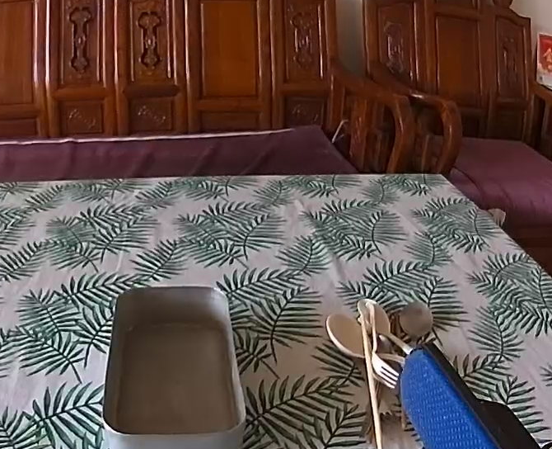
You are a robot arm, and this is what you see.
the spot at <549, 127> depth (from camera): 62.9in
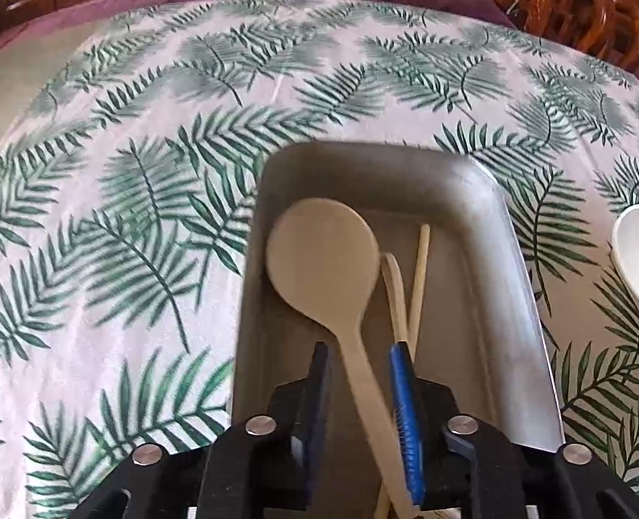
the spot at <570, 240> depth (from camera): 8.9in
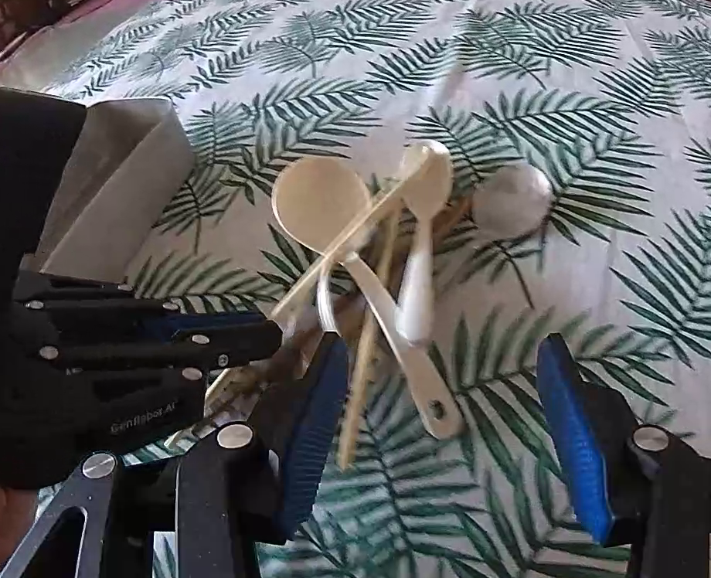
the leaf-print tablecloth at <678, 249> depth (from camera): 8.8in
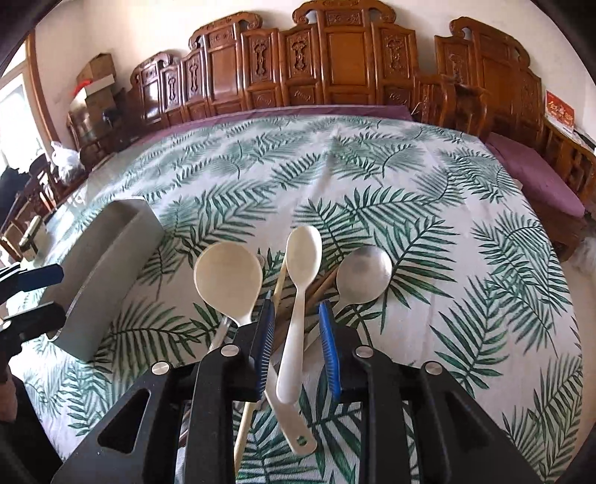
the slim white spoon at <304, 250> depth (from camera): 7.7in
